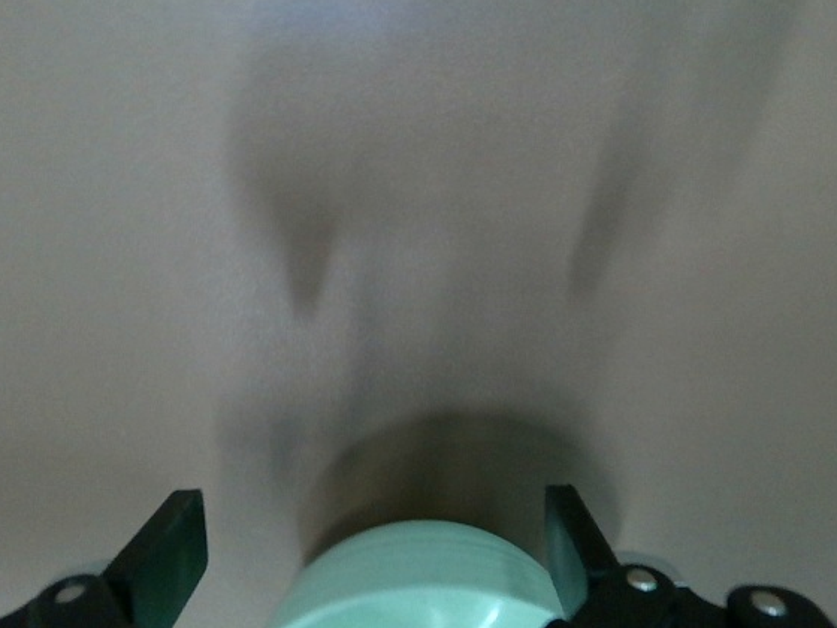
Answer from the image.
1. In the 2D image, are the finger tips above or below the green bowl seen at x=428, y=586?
above
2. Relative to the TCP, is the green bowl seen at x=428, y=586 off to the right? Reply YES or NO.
YES
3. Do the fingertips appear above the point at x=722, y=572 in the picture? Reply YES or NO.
YES
